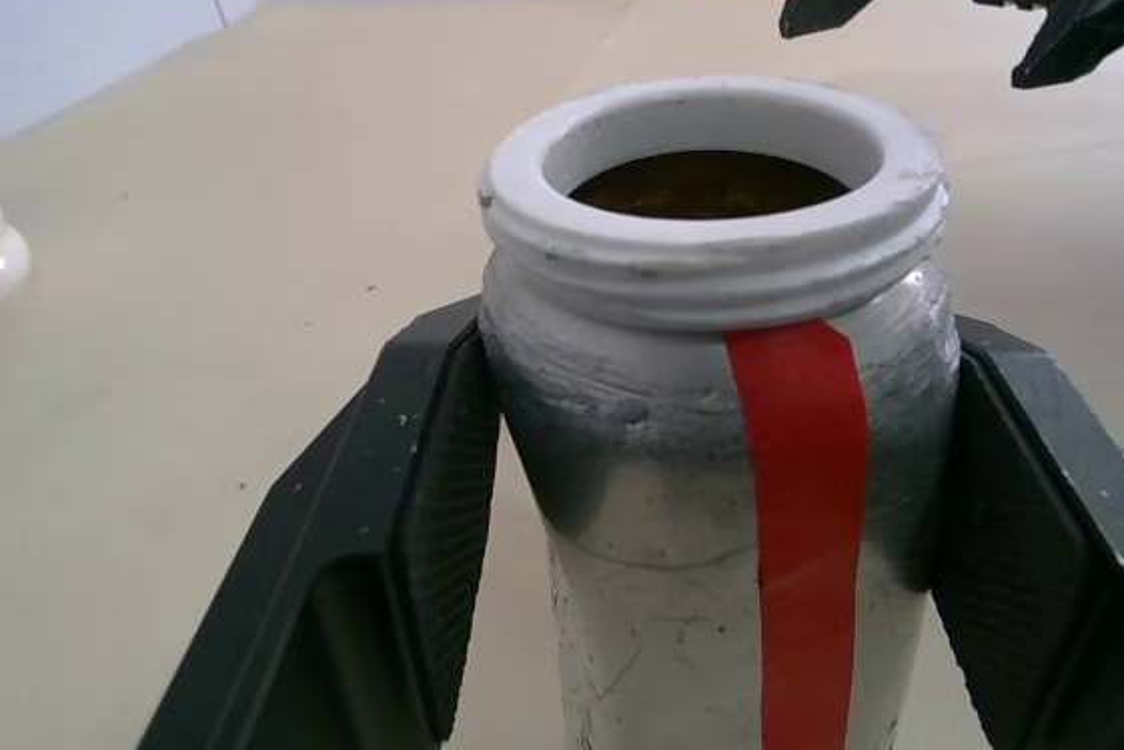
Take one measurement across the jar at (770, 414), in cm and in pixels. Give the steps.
Physical size ≈ 4.2 cm
Edges: (505, 414), (950, 414)
Size in the image = 950 − 505 = 445 px
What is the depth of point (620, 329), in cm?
6.5
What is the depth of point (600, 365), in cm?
6.6
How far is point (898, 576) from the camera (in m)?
0.08
